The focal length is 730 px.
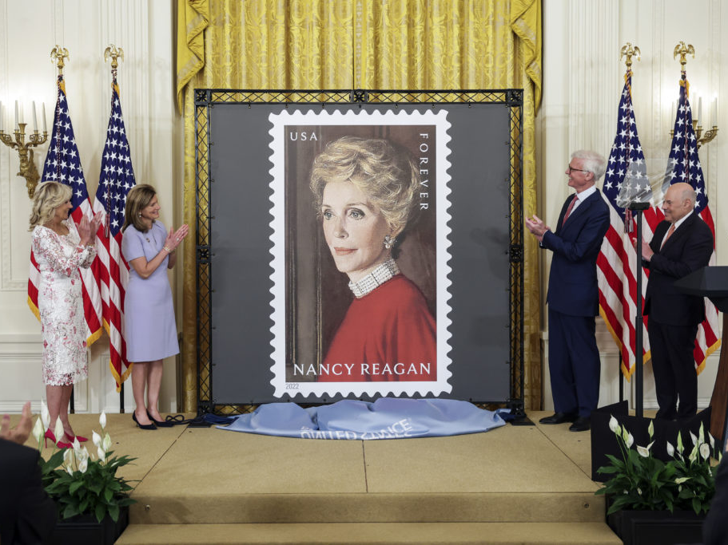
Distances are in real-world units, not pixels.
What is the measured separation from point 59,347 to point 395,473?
2163mm

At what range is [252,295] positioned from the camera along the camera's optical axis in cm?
524

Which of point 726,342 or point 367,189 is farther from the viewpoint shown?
point 367,189

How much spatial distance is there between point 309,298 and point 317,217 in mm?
585

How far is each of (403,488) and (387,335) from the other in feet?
5.31

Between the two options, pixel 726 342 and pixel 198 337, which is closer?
pixel 726 342

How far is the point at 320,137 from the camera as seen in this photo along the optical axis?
5219 millimetres

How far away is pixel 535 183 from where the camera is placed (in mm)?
5808

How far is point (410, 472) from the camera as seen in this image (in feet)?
13.4

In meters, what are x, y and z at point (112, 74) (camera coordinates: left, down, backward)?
(1.93, -1.52, -5.62)

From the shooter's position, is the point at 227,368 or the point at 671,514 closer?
the point at 671,514

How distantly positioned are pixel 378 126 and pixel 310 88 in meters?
0.81

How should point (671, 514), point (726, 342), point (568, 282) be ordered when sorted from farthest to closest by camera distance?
point (568, 282) > point (726, 342) > point (671, 514)

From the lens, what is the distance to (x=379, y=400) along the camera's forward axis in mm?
5194

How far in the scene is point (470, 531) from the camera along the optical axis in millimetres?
3568

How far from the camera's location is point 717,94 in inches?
224

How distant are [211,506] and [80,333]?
4.97 ft

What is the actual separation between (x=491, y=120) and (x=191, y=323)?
9.07ft

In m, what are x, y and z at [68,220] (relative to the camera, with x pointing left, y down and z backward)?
(2.12, -0.37, -5.26)

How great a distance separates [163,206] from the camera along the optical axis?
224 inches

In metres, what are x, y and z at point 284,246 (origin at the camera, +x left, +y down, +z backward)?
(0.57, -0.18, -5.23)

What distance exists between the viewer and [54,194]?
172 inches

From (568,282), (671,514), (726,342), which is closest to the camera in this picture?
(671,514)
